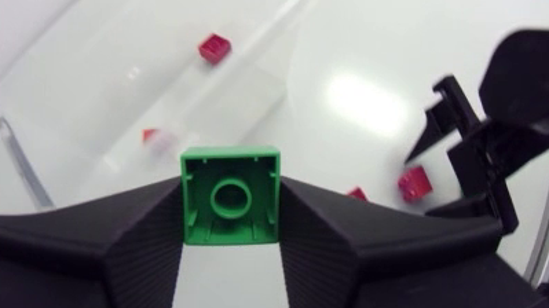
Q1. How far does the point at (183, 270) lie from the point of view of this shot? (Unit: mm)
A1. I'd estimate 319 mm.

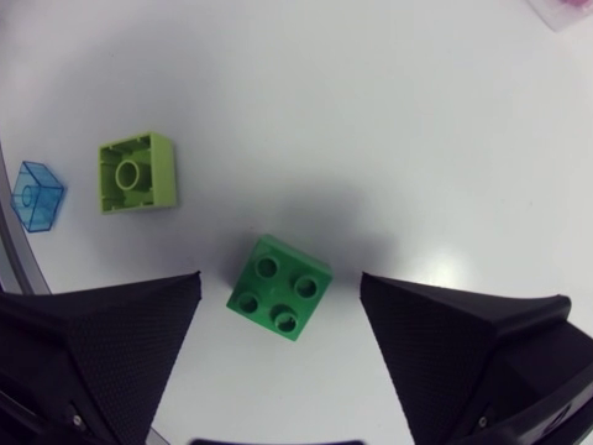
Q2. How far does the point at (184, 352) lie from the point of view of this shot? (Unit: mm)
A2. I'd estimate 130 mm.

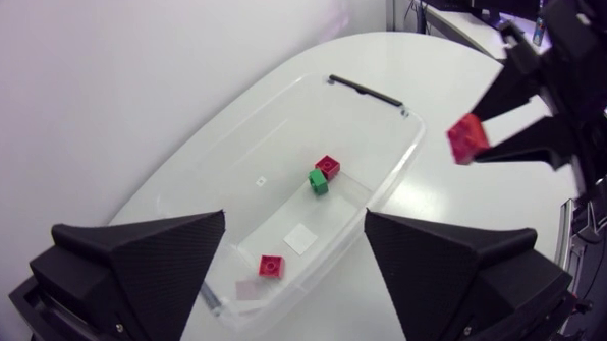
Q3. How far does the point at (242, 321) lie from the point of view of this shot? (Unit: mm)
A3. I'd estimate 145 mm.

